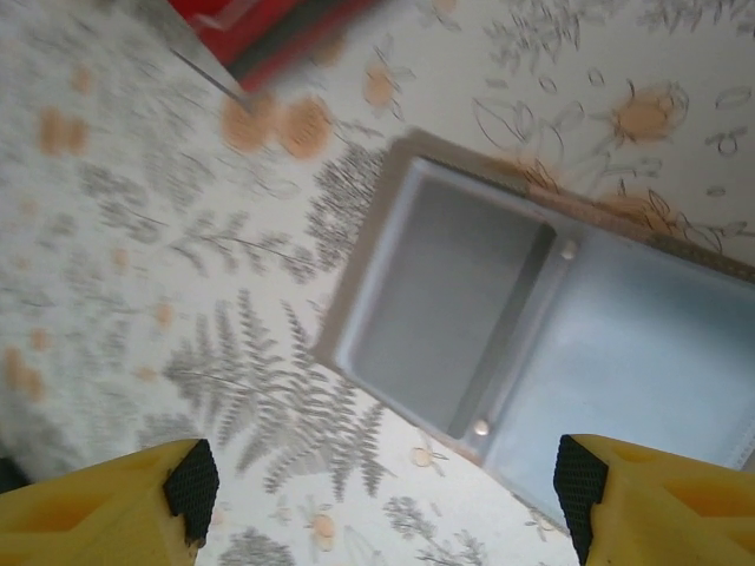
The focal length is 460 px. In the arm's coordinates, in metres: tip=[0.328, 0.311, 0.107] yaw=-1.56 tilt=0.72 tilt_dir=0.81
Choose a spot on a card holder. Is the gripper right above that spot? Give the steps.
Card holder: at (510, 315)
Going straight down, the gripper lands at: (505, 389)
Error right in the picture ≈ 0.002 m
Error up in the picture ≈ 0.025 m
Picture right, in the arm's axes = (cos(yaw), sin(yaw)) = (cos(-1.56), sin(-1.56)) = (0.011, -1.000)
Picture up, in the arm's axes = (-sin(yaw), cos(yaw)) = (1.000, 0.011)
Move = error right · picture right + error up · picture up = 0.002 · (0.011, -1.000) + 0.025 · (1.000, 0.011) = (0.025, -0.002) m
Goal = tip + move = (0.328, 0.311) + (0.025, -0.002) = (0.353, 0.309) m
Length of the move = √(0.025² + (-0.002)²) = 0.025 m
Lined up (within 0.02 m)? 0.025 ≥ 0.02, so no
